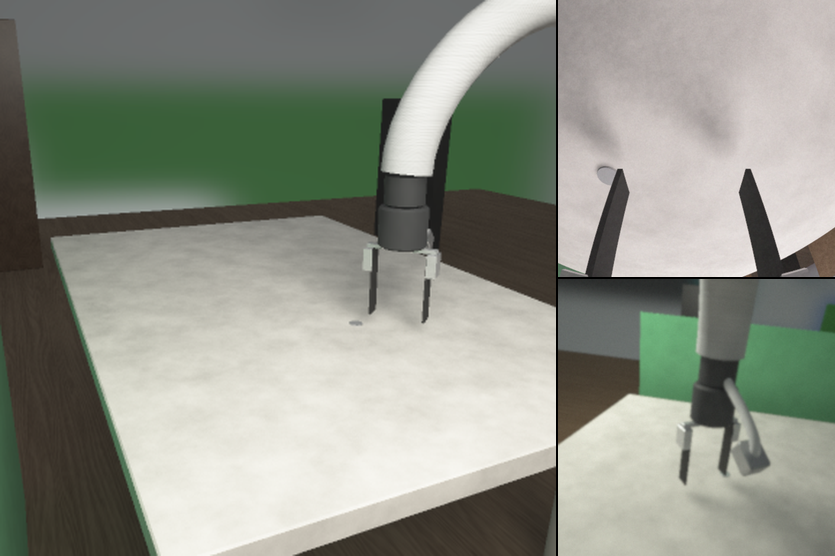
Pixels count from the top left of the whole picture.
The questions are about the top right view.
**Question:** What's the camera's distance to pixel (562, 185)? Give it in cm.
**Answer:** Approx. 14.2 centimeters.

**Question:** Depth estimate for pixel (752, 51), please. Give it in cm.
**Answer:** Approx. 9.6 centimeters.

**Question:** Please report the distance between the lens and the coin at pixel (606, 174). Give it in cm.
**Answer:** Approx. 13.4 centimeters.

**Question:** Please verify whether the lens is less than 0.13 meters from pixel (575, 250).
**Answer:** No.

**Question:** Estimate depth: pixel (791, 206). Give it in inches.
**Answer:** Approx. 7.2 inches.

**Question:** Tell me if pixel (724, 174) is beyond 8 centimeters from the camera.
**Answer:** Yes.

